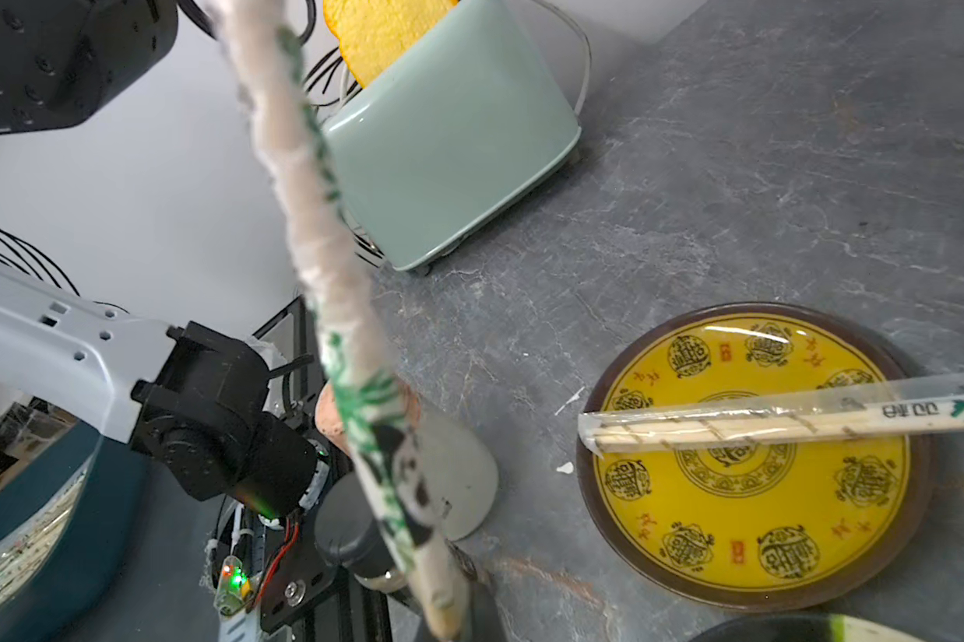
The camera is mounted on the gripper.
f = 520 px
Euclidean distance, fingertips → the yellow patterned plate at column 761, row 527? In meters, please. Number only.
0.193
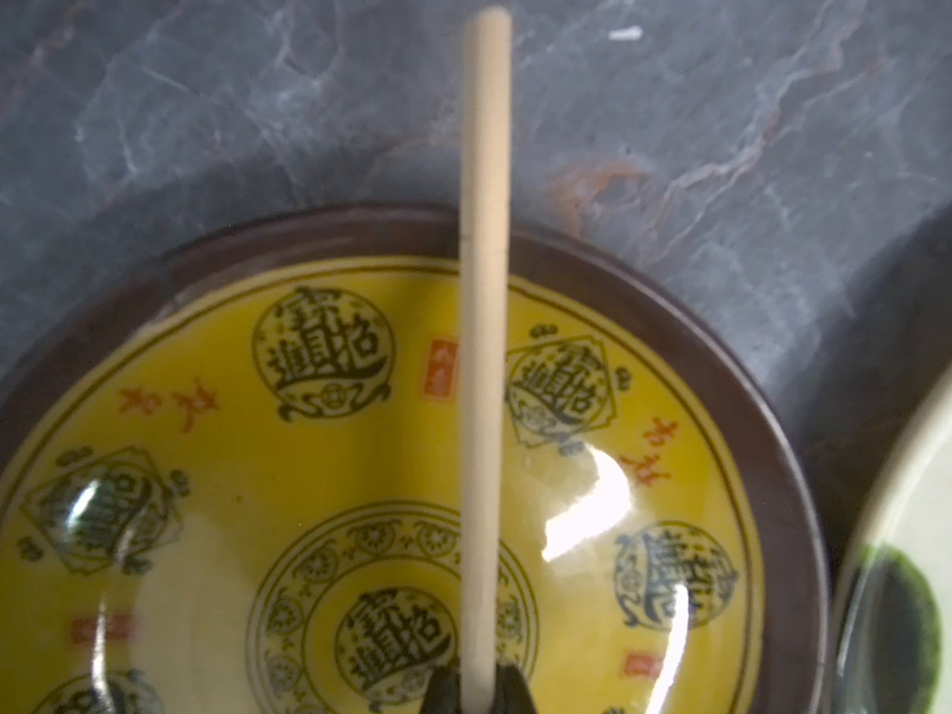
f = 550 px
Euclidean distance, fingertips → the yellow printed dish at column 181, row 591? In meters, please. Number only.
0.053
